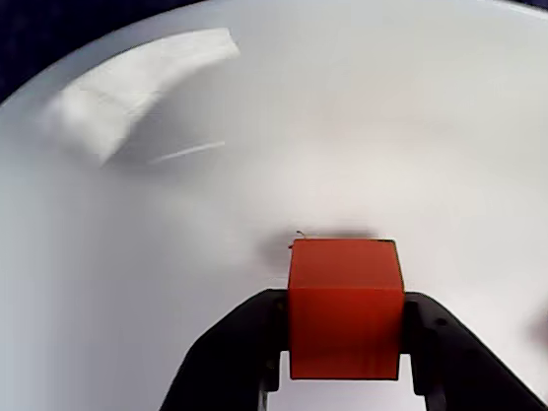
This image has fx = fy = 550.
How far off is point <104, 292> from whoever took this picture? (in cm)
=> 12.7
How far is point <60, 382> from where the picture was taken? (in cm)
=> 14.4
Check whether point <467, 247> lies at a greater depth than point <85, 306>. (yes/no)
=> No
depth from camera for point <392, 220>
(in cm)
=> 10.9
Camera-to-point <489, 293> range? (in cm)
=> 11.1
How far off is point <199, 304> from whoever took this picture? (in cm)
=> 12.4
